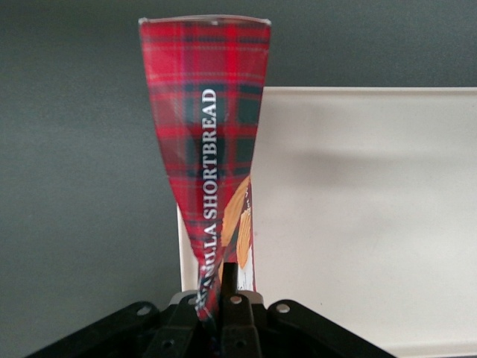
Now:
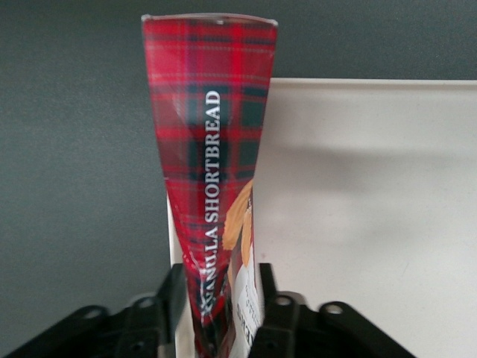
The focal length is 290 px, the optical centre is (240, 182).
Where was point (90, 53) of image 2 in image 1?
[113, 64]
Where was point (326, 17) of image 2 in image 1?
[327, 30]
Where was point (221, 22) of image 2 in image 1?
moved
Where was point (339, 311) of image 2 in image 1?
on the gripper
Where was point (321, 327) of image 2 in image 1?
on the gripper
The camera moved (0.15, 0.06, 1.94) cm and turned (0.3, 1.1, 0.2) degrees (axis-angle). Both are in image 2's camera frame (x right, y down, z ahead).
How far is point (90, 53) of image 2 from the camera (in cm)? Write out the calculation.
Match in image 1: (113, 64)
Lens distortion: small
Without the rotation = (113, 64) rotated by (-0.3, -1.1, -0.2) degrees = (106, 65)
Parallax in x = 106 - 90 = 16 px
Pixels from centre = 106 - 240 = -134 px
Depth = (focal length · move right - pixels from centre · move ahead) / parallax = (290 · 0.15 - (-134) · 1.94) / 16 = (43.5 - (-259.96)) / 16 = 303.46 / 16 = 19.0 cm
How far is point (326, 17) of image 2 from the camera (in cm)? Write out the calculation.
Match in image 1: (327, 30)
Lens distortion: small
Without the rotation = (327, 30) rotated by (-0.3, -1.1, -0.2) degrees = (320, 32)
Parallax in y = 32 - 17 = 15 px
Pixels from centre = 32 - 182 = -150 px
Depth = (focal length · move down - pixels from centre · move ahead) / parallax = (290 · 0.06 - (-150) · 1.94) / 15 = (17.4 - (-291)) / 15 = 308.4 / 15 = 20.6 cm
